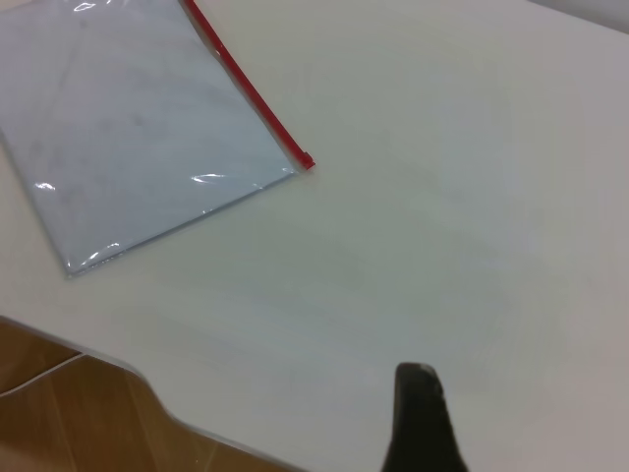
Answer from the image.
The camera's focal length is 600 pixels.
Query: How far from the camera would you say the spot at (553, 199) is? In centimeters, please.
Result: 57.5 cm
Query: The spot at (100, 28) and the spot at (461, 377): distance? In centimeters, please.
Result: 48.8 cm
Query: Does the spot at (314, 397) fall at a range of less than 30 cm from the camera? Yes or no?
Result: no
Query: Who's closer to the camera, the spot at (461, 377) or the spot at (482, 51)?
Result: the spot at (461, 377)
